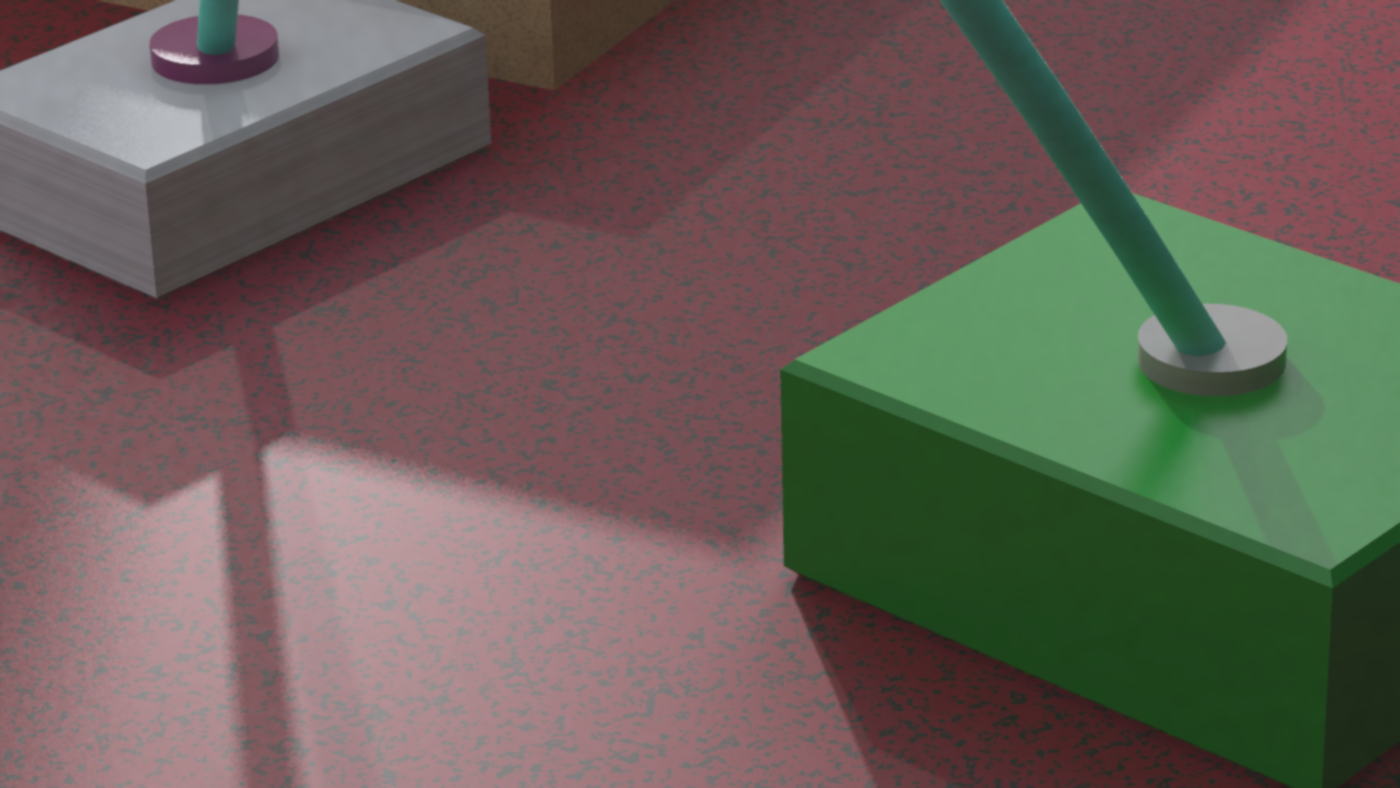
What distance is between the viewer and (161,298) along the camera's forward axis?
35.96 inches

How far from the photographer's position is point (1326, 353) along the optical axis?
30.56 inches

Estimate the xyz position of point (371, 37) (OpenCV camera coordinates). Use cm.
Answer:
(-7.6, -8.2, 95.9)

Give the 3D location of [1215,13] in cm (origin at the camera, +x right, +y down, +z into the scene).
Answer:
(12.9, -9.5, 103.9)

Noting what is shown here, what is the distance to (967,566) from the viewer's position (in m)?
0.77

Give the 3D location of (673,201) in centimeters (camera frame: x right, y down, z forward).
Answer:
(-0.6, -4.4, 95.1)

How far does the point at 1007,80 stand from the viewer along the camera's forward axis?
0.70 metres

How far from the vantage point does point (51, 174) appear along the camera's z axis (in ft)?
3.02

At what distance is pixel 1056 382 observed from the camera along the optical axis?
0.77 m

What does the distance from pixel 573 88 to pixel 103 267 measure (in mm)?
142

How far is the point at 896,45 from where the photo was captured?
102.6 cm

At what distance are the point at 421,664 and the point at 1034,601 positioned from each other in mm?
115

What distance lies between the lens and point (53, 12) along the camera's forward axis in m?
1.06

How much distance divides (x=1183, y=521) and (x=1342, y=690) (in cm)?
4.0

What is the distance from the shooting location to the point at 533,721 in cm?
75.8

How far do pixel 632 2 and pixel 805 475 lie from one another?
0.28 metres

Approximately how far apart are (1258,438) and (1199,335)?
0.03 meters

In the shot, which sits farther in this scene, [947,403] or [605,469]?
[605,469]

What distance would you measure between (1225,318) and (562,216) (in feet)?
0.70
